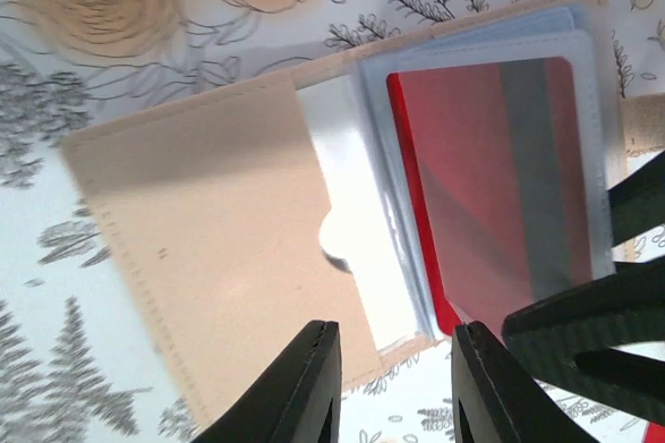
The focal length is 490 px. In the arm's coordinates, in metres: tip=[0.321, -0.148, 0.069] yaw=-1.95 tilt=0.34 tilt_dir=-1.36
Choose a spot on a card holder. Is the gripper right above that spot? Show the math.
Card holder: at (198, 176)
Where the gripper would land: (343, 235)
Error right in the picture ≈ -0.040 m
Error up in the picture ≈ 0.022 m
Picture right, in the arm's axes = (cos(yaw), sin(yaw)) = (cos(-1.95), sin(-1.95)) = (-0.370, -0.929)
Picture up, in the arm's axes = (-sin(yaw), cos(yaw)) = (0.929, -0.370)
Move = error right × picture right + error up × picture up = -0.040 × (-0.370, -0.929) + 0.022 × (0.929, -0.370) = (0.035, 0.029) m
New position = tip + move = (0.321, -0.148) + (0.035, 0.029) = (0.356, -0.119) m
Length of the move = √(0.035² + 0.029²) = 0.045 m
Lined up (within 0.02 m)? 0.045 ≥ 0.02, so no
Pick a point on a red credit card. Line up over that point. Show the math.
Red credit card: at (462, 103)
Where the gripper would land: (343, 235)
Error right in the picture ≈ 0.027 m
Error up in the picture ≈ 0.042 m
Picture right, in the arm's axes = (cos(yaw), sin(yaw)) = (cos(-1.95), sin(-1.95)) = (-0.370, -0.929)
Picture up, in the arm's axes = (-sin(yaw), cos(yaw)) = (0.929, -0.370)
Move = error right × picture right + error up × picture up = 0.027 × (-0.370, -0.929) + 0.042 × (0.929, -0.370) = (0.029, -0.041) m
New position = tip + move = (0.321, -0.148) + (0.029, -0.041) = (0.350, -0.189) m
Length of the move = √(0.029² + (-0.041)²) = 0.050 m
Lined up already (within 0.02 m)? 0.050 ≥ 0.02, so no
